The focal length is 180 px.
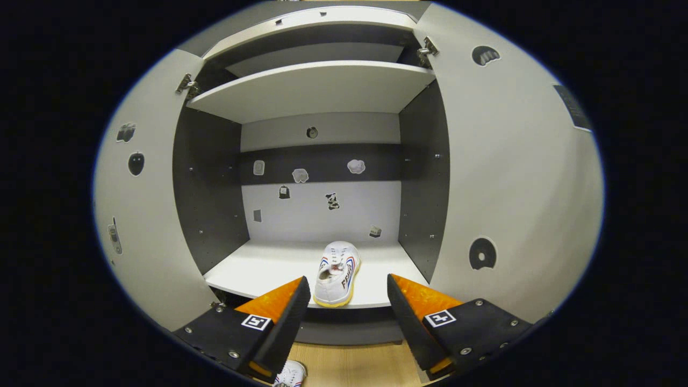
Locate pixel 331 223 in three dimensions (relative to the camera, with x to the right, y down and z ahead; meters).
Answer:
(-0.043, 0.090, 0.528)

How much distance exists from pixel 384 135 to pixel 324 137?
0.18m

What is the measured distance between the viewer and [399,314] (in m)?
0.09

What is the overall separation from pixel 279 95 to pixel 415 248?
0.53 metres

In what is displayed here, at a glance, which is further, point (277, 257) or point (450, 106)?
point (277, 257)

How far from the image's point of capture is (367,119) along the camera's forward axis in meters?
0.46

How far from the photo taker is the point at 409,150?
406 mm

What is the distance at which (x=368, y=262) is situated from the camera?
16.20 inches

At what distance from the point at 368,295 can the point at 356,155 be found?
1.355ft

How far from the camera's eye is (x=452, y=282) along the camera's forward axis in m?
0.18

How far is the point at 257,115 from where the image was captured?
0.41 meters

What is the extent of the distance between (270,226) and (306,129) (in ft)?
1.22

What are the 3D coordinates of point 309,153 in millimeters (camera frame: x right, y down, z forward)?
(-106, -148, 483)

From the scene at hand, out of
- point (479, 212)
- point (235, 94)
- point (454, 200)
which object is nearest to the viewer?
point (479, 212)

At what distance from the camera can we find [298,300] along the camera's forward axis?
0.350 ft

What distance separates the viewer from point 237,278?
0.30 metres

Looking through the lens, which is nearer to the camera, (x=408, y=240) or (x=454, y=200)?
(x=454, y=200)

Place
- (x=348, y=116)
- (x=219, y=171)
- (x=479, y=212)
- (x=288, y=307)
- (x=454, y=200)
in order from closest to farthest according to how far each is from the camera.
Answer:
(x=288, y=307) < (x=479, y=212) < (x=454, y=200) < (x=219, y=171) < (x=348, y=116)

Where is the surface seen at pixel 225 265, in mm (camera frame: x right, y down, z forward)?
(-324, 207, 344)

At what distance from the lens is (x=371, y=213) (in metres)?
0.52

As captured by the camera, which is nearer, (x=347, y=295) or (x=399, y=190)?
(x=347, y=295)

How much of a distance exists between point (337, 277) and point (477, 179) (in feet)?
0.87

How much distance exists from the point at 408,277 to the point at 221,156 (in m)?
0.60
